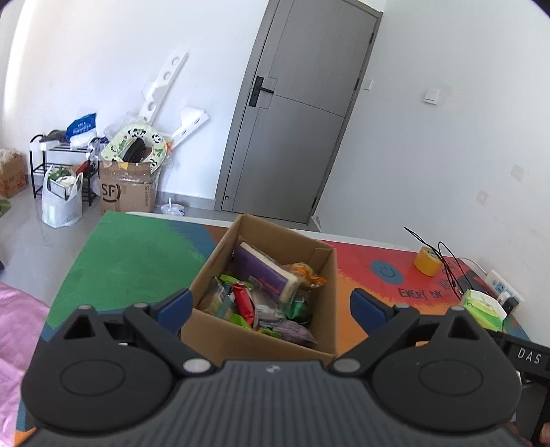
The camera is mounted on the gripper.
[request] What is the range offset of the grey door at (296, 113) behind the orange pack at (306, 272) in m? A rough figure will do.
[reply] 1.45
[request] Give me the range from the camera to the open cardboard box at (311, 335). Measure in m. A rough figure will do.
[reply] 0.29
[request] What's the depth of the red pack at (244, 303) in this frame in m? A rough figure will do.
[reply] 0.31
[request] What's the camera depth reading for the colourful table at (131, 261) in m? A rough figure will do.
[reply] 0.37
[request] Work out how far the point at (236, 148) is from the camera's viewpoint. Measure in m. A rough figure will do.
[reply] 1.86
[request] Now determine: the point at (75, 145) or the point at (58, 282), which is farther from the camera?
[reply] point at (75, 145)
